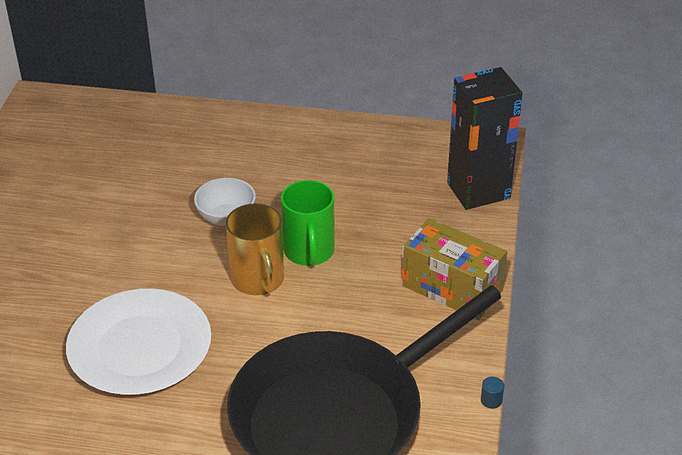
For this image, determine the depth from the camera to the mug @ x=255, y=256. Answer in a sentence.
The estimated depth of the mug @ x=255, y=256 from the camera is 5.5ft.

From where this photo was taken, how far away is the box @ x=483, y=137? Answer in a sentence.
From the viewpoint of this photo, the box @ x=483, y=137 is 5.8ft away.

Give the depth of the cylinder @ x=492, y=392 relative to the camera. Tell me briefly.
The cylinder @ x=492, y=392 sits 5.1ft from the camera.

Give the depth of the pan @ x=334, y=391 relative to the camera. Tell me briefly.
In camera coordinates, the pan @ x=334, y=391 has a depth of 5.2ft.

